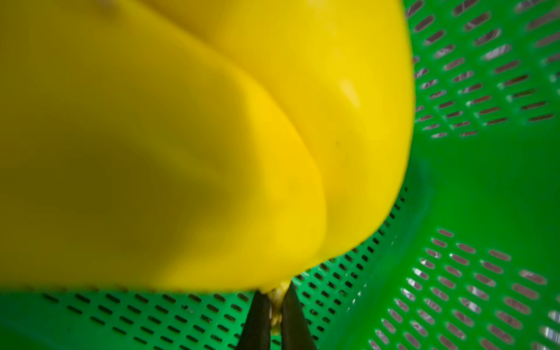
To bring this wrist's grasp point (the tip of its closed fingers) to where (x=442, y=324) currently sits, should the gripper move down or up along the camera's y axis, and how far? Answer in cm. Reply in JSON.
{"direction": "down", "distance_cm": 2.6}

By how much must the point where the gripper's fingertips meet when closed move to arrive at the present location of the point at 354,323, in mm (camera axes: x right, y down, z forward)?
(54, 42, 37)

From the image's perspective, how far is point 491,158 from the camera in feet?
0.345

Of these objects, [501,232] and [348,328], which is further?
[348,328]

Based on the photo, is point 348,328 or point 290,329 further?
point 348,328

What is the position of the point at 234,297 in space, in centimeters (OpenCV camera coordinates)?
(-2.3, 6.7, 11.6)

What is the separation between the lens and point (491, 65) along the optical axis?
8.3 cm

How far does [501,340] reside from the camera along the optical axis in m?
0.093

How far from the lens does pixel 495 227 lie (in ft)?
0.357

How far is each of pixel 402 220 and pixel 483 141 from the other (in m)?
0.062

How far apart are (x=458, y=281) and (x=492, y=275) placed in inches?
0.59

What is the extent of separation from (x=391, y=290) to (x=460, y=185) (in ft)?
0.252

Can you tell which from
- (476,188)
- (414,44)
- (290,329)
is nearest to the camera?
(290,329)

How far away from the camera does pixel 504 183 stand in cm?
10.4

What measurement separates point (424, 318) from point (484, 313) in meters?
0.027

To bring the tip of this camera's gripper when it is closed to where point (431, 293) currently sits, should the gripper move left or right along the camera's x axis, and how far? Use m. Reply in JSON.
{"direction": "right", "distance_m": 0.095}

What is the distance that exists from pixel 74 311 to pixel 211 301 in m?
0.067

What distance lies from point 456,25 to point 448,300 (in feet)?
0.427

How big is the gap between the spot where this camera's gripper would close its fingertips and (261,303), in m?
0.019

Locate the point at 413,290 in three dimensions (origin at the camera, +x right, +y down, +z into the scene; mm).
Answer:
(89, 68, 124)

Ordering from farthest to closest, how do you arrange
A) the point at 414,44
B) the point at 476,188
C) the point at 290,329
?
the point at 476,188, the point at 414,44, the point at 290,329

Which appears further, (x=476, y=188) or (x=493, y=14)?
(x=476, y=188)

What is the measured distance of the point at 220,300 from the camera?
0.115 m

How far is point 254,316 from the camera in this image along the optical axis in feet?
0.232

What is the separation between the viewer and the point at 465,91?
0.096 metres

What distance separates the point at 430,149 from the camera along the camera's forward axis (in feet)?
0.422

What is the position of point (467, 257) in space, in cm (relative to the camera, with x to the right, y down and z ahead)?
(11.3, 4.4, 11.4)
